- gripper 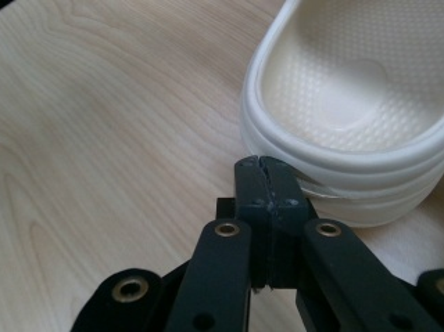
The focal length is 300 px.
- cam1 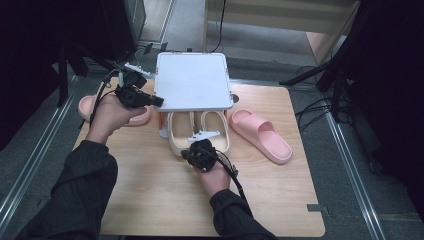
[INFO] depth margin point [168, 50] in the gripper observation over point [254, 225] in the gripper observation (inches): 5.9
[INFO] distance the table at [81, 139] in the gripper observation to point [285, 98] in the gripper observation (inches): 5.6
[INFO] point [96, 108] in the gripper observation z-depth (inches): 8.6
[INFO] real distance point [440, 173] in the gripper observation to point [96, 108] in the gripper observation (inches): 8.2
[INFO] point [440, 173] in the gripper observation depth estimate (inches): 3.9
